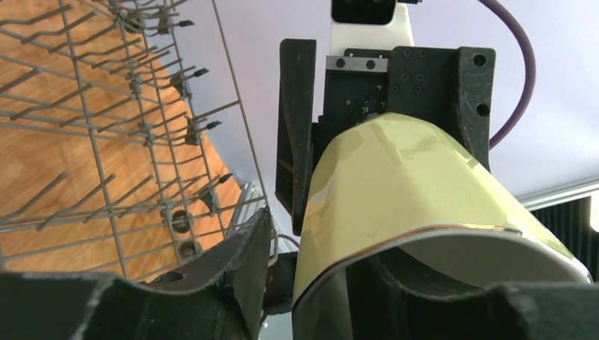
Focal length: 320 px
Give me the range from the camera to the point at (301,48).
7.7 in

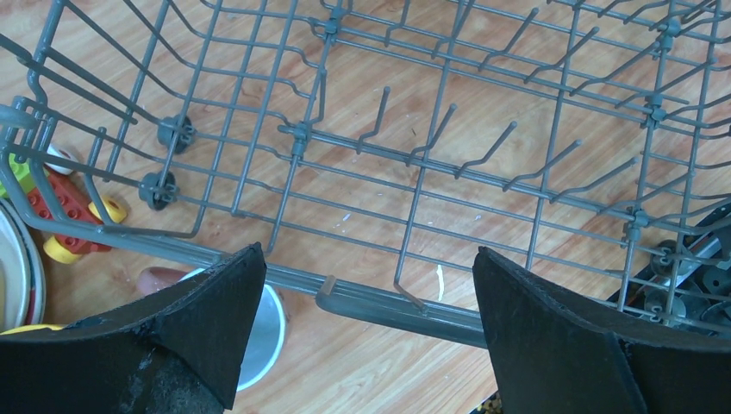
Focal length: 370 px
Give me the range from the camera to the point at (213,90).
14.1 in

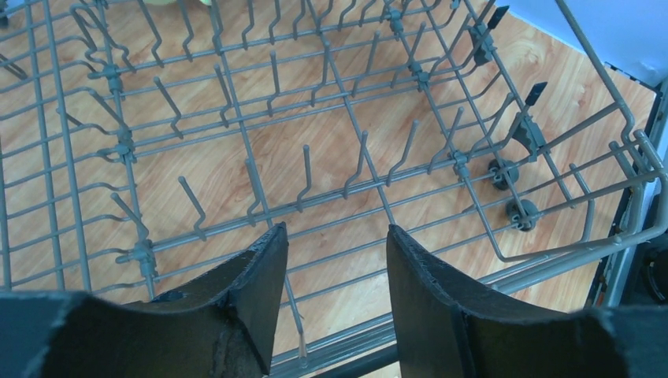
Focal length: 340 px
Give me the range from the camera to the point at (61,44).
14.3 in

